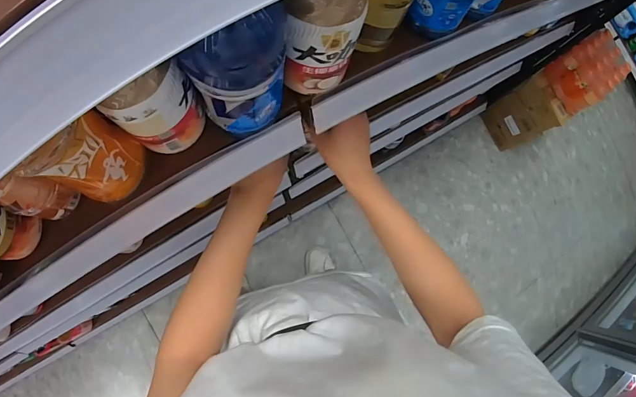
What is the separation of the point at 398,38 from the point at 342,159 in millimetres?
155

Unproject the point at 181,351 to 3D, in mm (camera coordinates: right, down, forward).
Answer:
(-137, 157, 364)

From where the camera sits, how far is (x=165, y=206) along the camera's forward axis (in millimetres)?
369

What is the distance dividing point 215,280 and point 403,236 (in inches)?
8.34

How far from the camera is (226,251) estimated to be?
426 mm

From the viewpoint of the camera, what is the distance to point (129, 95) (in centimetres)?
22.1

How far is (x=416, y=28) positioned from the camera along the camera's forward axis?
37.8cm

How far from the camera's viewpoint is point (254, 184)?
0.450 metres

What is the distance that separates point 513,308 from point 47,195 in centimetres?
162.0

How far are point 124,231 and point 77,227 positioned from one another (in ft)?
0.164

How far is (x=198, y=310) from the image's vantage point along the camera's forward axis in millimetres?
391

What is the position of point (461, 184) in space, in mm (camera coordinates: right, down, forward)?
(565, -67, 1457)

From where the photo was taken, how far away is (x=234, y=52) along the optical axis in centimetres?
21.6

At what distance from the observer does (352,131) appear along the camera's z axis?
46.3 cm

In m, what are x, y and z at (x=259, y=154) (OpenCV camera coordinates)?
(-0.056, -0.042, 0.374)

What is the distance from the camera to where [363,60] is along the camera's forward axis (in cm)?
36.4

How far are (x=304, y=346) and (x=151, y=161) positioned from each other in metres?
0.229

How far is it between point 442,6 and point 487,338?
12.20 inches
